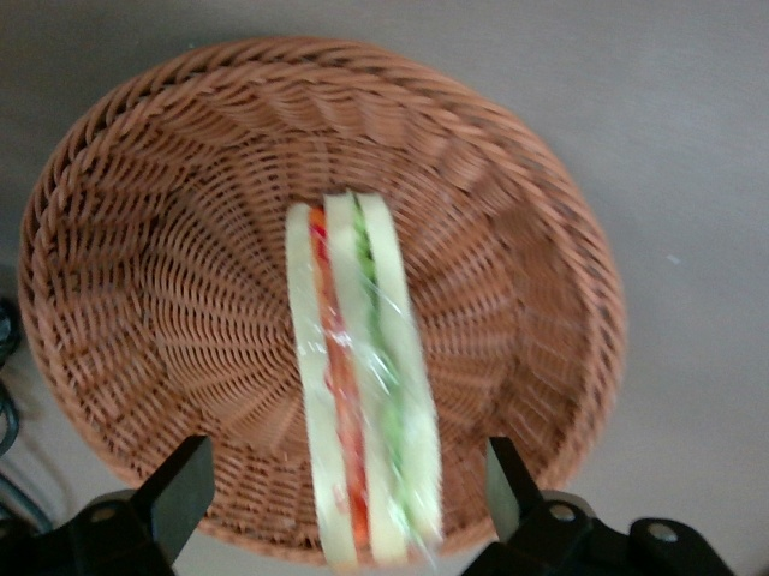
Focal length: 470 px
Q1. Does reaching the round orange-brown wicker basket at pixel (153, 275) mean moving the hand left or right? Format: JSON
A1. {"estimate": "left"}

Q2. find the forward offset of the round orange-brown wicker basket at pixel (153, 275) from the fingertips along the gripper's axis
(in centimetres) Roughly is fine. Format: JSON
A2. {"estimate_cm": 11}

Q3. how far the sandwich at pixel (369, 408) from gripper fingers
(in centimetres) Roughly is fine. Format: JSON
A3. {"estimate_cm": 2}

